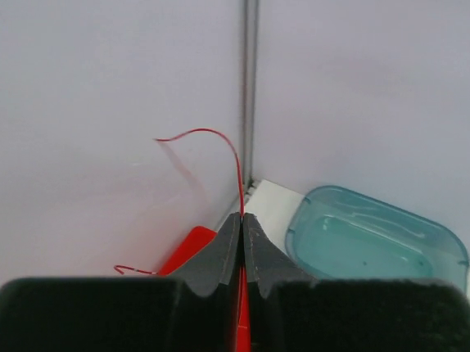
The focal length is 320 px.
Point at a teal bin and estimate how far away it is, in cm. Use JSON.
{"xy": [345, 234], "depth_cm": 79.1}
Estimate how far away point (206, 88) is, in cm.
58.5
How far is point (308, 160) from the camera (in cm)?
78.4
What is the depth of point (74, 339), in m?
0.03
